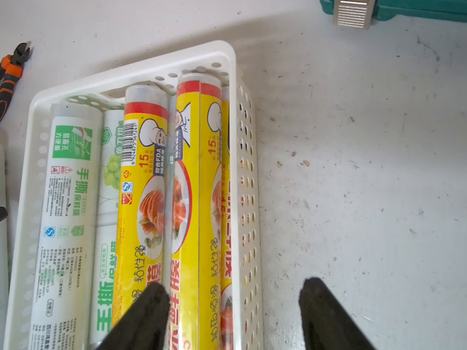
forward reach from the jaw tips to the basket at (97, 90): 18.9 centimetres
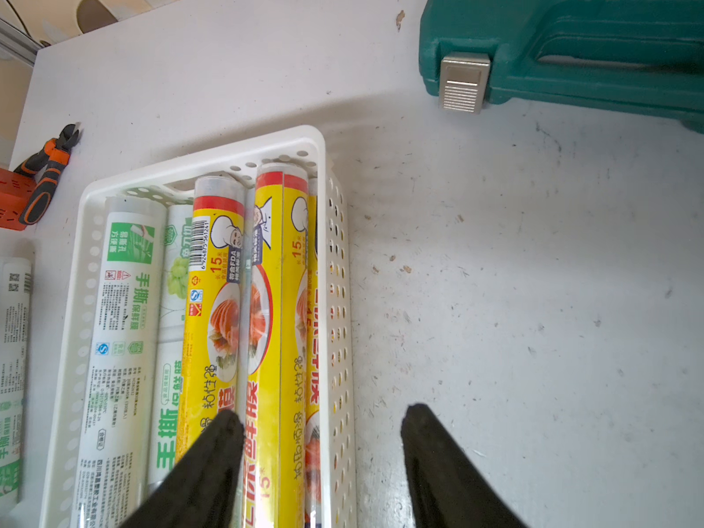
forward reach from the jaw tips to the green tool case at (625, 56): 15.5 centimetres
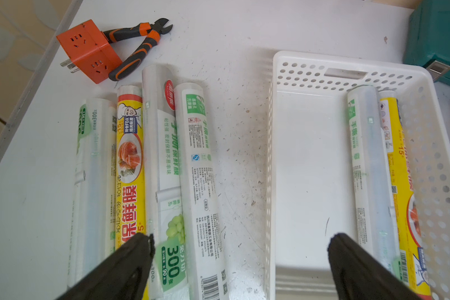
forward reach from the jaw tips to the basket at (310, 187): 17.9 centimetres
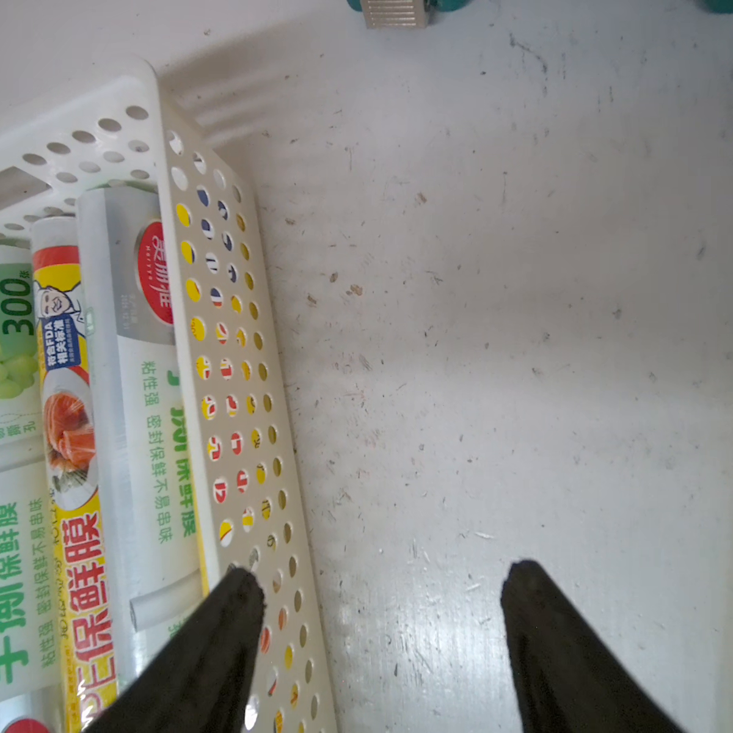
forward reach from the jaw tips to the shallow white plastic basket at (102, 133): 13.7 centimetres
